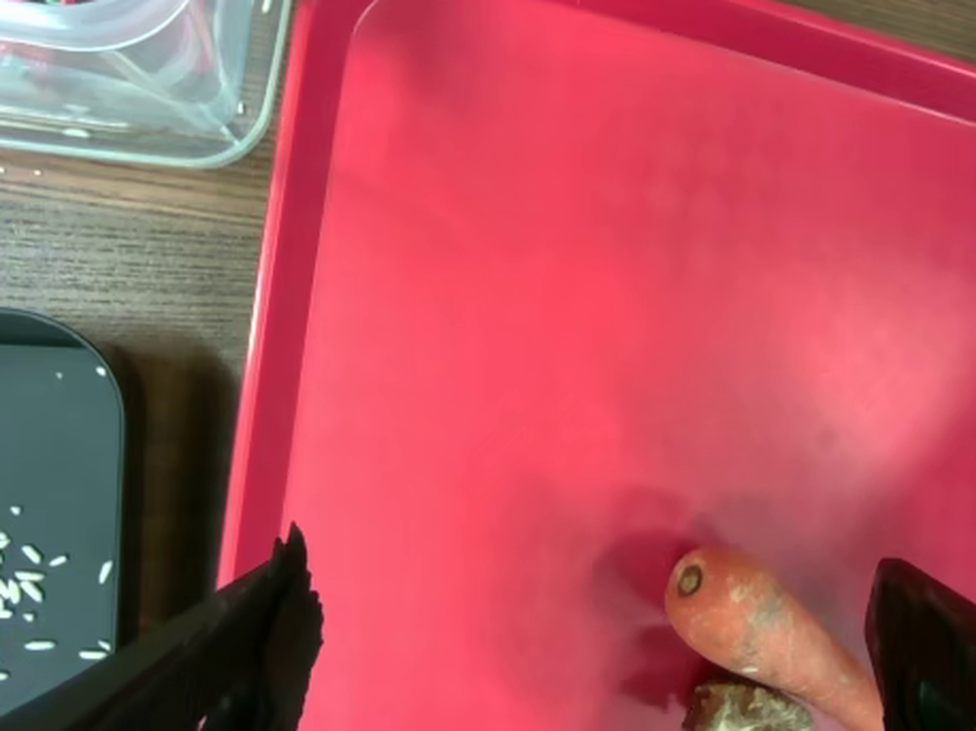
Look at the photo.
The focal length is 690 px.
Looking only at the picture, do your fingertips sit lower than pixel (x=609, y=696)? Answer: no
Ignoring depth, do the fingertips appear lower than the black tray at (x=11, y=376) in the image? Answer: yes
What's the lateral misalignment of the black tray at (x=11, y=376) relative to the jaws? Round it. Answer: left 16 centimeters
